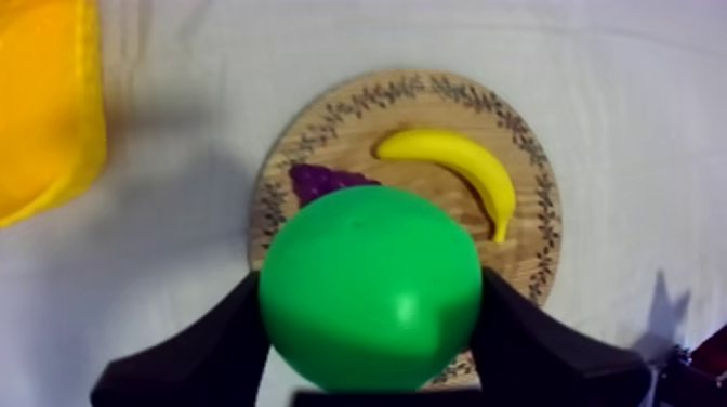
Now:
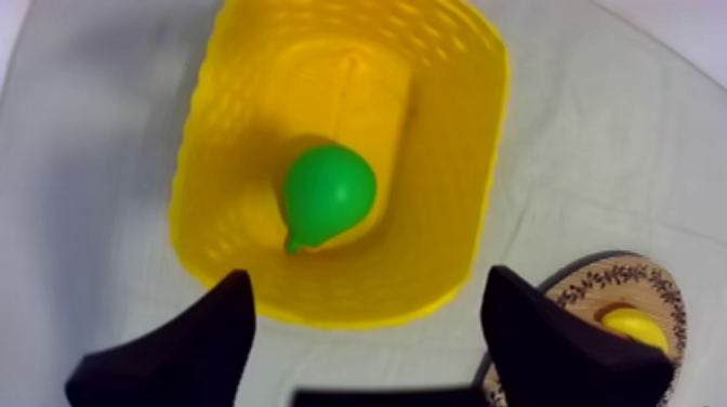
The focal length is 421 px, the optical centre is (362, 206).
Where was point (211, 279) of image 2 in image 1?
out of view
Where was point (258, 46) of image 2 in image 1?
out of view
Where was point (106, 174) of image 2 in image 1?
out of view
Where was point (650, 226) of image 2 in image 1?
[415, 36]
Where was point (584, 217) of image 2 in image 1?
[309, 54]
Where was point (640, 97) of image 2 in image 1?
out of view
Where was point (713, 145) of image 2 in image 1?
out of view
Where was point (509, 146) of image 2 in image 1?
[193, 24]
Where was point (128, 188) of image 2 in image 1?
out of view
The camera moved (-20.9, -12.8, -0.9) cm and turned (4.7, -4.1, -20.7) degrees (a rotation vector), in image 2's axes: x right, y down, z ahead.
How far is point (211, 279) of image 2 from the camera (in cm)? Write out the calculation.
Same point in image 1: out of view, so can't triangulate
Depth ≈ 22.1 cm
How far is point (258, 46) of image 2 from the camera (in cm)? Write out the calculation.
Same point in image 1: out of view, so can't triangulate
Depth ≈ 28.0 cm
